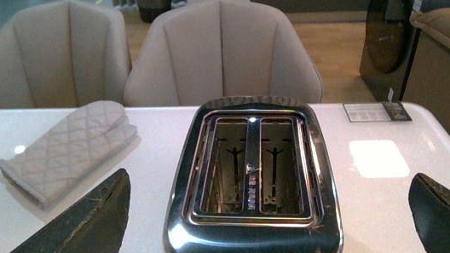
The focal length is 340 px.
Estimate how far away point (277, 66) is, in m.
0.903
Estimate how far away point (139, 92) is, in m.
0.828
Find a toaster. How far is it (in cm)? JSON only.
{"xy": [253, 234], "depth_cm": 26.8}
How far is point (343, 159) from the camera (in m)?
0.625
